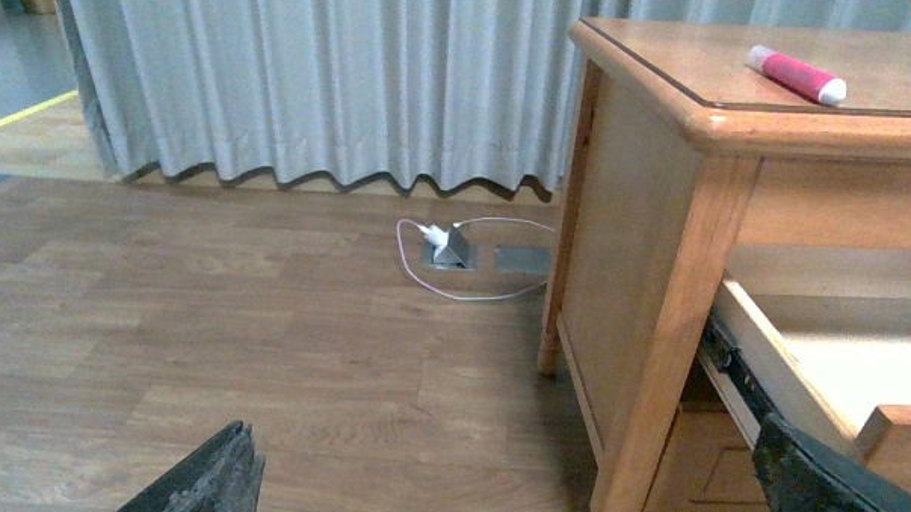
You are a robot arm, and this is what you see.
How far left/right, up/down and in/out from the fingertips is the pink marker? 22.2 cm to the right, 1.2 cm up, 31.5 cm forward
